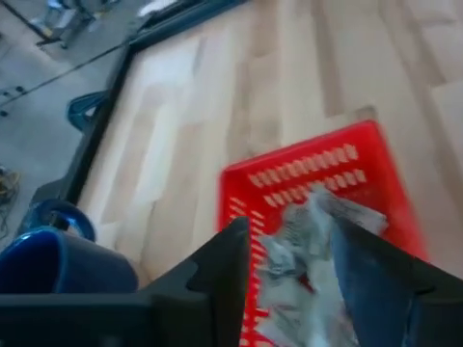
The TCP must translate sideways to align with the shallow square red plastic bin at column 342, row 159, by 4.3 centimeters right.
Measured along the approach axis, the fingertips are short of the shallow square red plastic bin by 10.5 centimeters.
